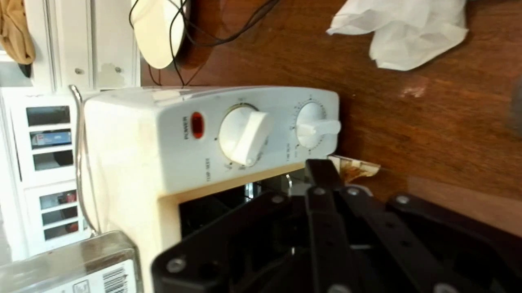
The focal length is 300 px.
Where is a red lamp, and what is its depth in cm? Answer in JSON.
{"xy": [197, 125], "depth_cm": 18.4}
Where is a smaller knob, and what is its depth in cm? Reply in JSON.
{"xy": [312, 126], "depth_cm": 23.6}
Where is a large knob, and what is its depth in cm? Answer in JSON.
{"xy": [244, 134], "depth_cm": 19.6}
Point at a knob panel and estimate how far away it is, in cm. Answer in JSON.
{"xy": [281, 151], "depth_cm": 23.8}
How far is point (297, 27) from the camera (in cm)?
33.7
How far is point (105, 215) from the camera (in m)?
0.274
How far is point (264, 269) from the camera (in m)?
0.114
